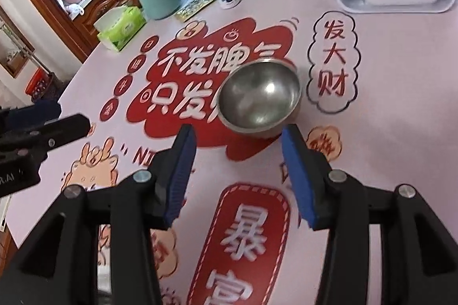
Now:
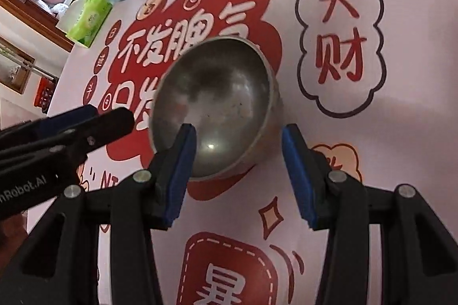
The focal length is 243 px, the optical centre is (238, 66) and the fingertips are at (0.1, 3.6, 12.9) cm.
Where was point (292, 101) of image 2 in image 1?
[302, 103]
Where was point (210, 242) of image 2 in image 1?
[242, 189]
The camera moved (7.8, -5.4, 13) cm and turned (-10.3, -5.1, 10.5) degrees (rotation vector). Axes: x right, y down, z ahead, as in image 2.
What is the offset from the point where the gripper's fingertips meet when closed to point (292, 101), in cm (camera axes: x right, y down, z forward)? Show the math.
Match in image 1: (302, 103)
Lens distortion: small
Without the rotation = (302, 103) rotated by (10.3, 5.1, -10.5) degrees = (327, 45)
Disparity in y = 45 - 101 = -56 px
Pixels from centre = 45 - 66 = -21 px
Depth = (focal length * move down - pixels from centre * move ahead) / disparity = (243 * (-5.4) - (-21) * 13) / (-56) = (-1312.2 - (-273)) / (-56) = -1039.2 / (-56) = 18.6 cm
Right of the camera = (x - centre x) * depth / focal length = (292 - 238) * 18.6 / 243 = 4.1 cm
Down from the camera = (y - centre y) * depth / focal length = (101 - 66) * 18.6 / 243 = 2.7 cm
Offset = (right, down, depth) - fingertips = (4.1, 2.7, 18.6) - (0.1, 3.6, 12.9) = (4.0, -0.9, 5.7) cm
Is that point where the fingertips would close? no
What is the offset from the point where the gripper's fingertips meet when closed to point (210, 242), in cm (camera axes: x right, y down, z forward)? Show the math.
Match in image 1: (242, 189)
Lens distortion: too large to triangulate
Estimated depth ~ 16.8 cm
Right of the camera ~ -2.4 cm
Down from the camera ~ 15.1 cm
Offset = (right, down, depth) - fingertips = (-2.4, 15.1, 16.8) - (0.1, 3.6, 12.9) = (-2.5, 11.5, 3.9) cm
Is that point where the fingertips would close? no
